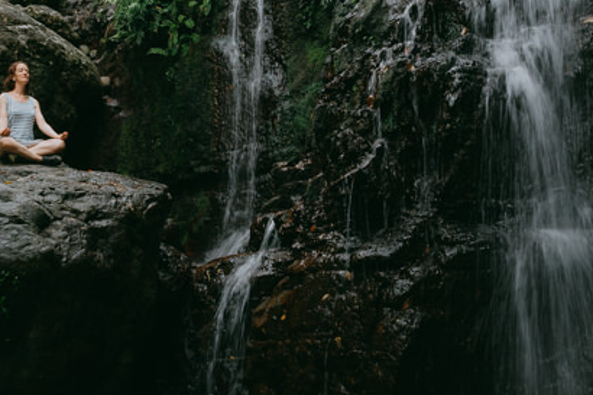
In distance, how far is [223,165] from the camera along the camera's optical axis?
7.88 m

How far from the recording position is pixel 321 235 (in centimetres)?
512

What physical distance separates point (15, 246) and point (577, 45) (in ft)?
17.1

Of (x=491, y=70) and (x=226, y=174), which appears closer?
(x=491, y=70)

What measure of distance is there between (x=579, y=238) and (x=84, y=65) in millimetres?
7237

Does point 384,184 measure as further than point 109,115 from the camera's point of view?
No

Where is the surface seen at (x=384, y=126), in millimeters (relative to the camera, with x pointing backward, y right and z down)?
(-5059, 711, -626)

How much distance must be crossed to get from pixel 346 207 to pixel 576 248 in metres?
1.84

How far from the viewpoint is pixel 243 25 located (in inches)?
313

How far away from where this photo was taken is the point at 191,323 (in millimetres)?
5897

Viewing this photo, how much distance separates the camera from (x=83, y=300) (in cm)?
476

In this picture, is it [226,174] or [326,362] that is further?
[226,174]

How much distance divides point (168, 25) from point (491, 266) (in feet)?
19.8

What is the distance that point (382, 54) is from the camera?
5.31 metres

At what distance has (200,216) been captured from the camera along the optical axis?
26.2 ft

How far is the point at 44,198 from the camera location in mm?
4913

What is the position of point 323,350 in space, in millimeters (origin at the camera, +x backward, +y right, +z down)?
(-4613, 167, 1217)

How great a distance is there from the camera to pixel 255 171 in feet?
24.8

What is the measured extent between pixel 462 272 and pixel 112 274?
2.99 m

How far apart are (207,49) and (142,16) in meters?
1.30

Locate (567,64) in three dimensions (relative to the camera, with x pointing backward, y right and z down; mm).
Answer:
(-5392, 2359, -1201)
